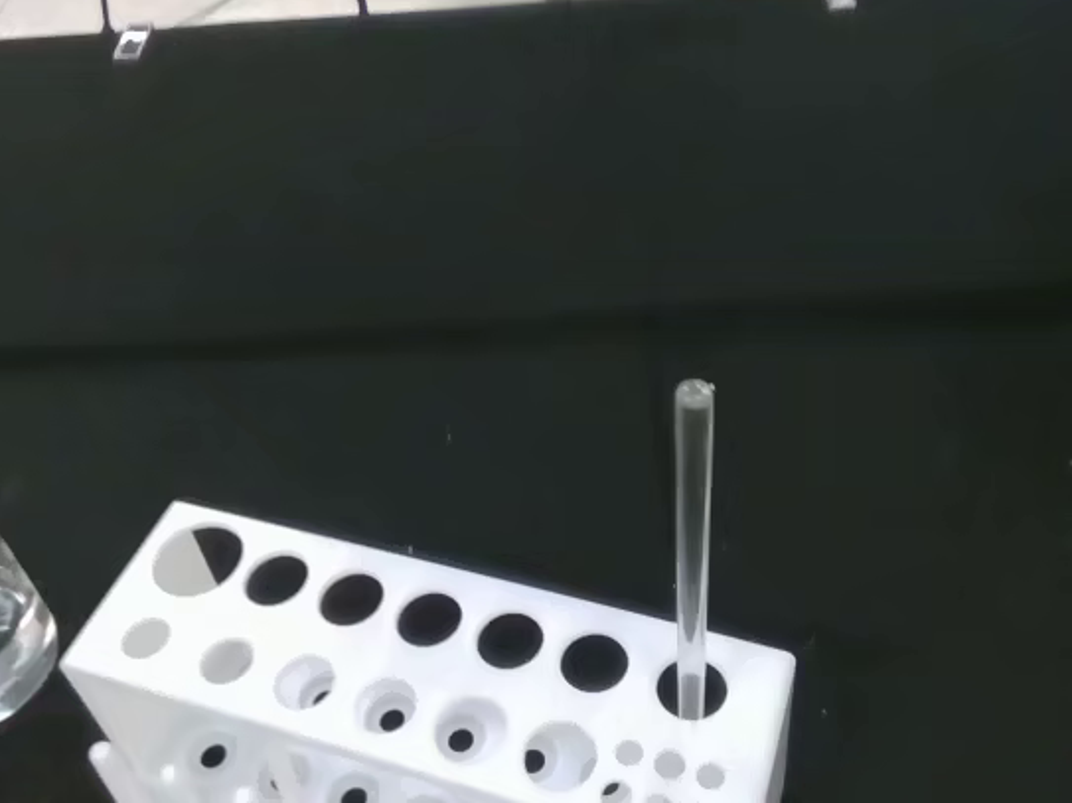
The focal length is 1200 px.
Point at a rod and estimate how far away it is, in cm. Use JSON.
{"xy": [693, 537], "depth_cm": 28.4}
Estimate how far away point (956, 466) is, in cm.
54.1
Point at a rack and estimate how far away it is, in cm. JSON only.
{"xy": [437, 677], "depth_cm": 38.1}
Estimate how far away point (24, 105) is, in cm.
81.1
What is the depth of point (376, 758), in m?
0.36
